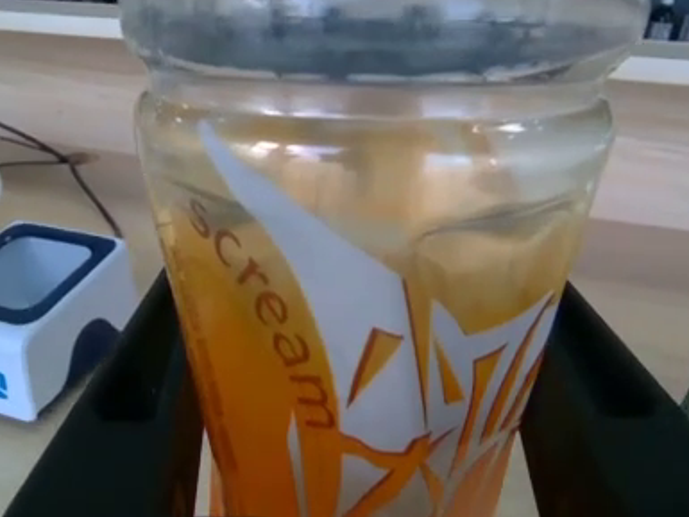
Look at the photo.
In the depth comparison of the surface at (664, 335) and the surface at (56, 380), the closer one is the surface at (56, 380).
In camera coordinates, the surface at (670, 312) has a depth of 471 mm.
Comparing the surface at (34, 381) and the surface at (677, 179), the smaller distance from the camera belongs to the surface at (34, 381).
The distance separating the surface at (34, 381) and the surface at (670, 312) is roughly 456 mm.
